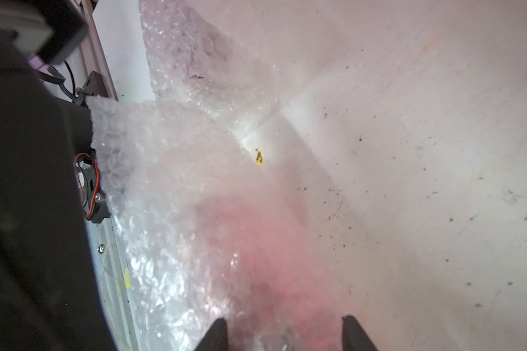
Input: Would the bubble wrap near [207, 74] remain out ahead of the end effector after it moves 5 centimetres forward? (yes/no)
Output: yes
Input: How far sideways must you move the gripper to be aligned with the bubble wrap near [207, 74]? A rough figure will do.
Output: left 5 centimetres
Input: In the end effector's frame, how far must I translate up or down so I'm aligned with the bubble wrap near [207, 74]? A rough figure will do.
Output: up 8 centimetres
